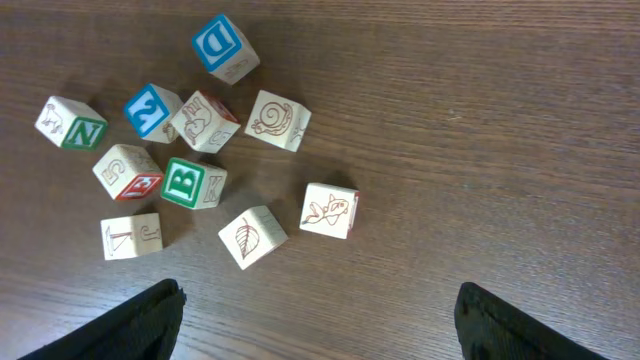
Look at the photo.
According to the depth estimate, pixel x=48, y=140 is 292 mm from the camera.
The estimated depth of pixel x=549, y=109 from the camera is 204 mm.
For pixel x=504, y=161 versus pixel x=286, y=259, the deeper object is pixel x=286, y=259.
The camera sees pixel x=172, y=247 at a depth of 262 mm.
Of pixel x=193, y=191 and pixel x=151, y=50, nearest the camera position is pixel x=193, y=191.
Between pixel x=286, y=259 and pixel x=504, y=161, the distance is 164 mm.
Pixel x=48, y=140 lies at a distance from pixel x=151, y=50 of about 130 mm.
